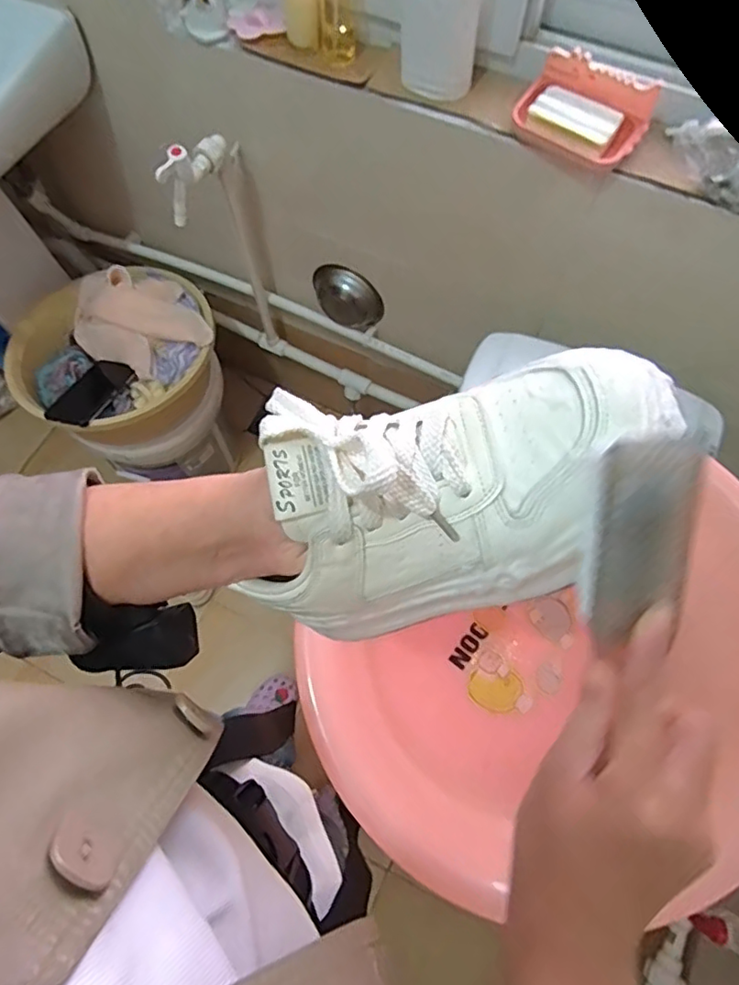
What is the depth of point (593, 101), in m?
0.64
